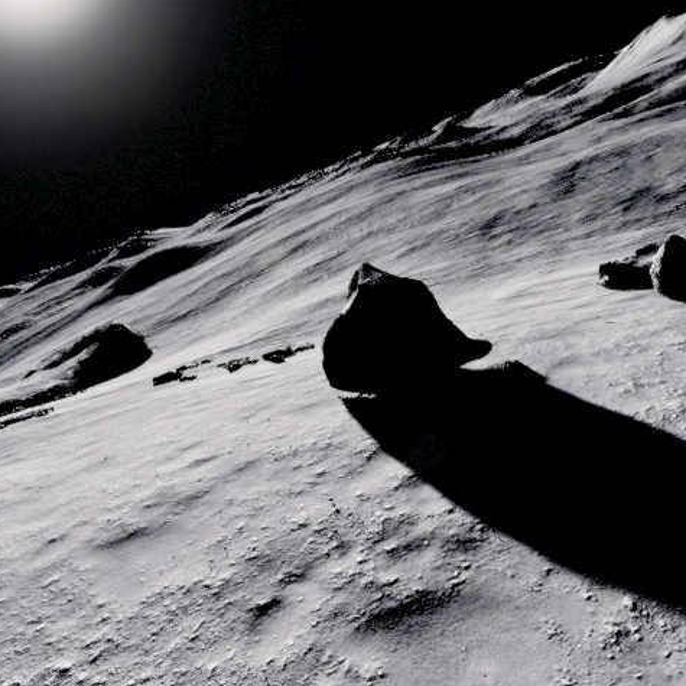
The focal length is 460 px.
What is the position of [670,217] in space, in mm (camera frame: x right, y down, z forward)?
(20990, -8074, 29789)

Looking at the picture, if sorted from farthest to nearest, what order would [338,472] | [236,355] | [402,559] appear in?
[236,355], [338,472], [402,559]

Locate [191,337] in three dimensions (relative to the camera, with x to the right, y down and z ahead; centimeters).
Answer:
(-1743, -70, 5285)

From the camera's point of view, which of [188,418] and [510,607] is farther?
[188,418]

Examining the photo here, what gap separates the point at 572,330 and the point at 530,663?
29.7 feet

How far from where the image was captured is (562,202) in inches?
1630

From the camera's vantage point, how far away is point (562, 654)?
3.27 metres

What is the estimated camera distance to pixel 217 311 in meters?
61.7

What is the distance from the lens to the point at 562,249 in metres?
29.2

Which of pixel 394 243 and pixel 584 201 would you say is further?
pixel 394 243

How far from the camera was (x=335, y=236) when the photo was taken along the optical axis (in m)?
74.0

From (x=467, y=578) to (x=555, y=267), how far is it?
23498 millimetres

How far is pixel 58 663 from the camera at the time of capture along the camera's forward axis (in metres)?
4.33

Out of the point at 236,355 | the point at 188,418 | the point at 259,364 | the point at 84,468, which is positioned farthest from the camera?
the point at 236,355

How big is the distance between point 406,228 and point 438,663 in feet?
183

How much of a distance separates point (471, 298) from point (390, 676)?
64.4 ft

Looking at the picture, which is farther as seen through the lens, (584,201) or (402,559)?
(584,201)

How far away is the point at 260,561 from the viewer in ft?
16.4

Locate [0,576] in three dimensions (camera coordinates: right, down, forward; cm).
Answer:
(-449, 306, 603)

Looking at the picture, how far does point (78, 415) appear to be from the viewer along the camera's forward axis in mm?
16658

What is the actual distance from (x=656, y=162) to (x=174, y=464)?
50.1 metres

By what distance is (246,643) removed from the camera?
158 inches

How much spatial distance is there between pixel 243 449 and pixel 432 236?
140 ft
